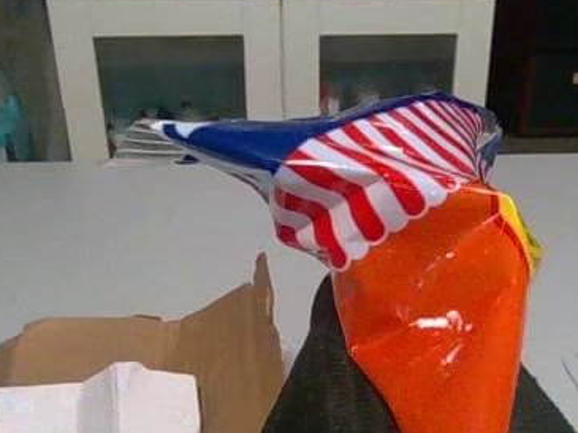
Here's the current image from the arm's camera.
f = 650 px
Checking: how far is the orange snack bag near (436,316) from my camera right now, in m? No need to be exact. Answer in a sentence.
The orange snack bag near (436,316) is at a depth of 0.06m.
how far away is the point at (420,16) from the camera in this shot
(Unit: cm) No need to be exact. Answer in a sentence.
Looking through the camera, the point at (420,16) is about 105cm away.
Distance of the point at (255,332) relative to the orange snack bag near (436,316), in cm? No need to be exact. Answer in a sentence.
The Euclidean distance from the orange snack bag near (436,316) to the point at (255,332) measures 23cm.
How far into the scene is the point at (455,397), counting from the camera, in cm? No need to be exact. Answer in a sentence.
The distance between the lens and the point at (455,397) is 6cm.
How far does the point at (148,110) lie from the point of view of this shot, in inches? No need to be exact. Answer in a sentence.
The point at (148,110) sits 44in from the camera.
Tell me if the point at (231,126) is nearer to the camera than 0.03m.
no
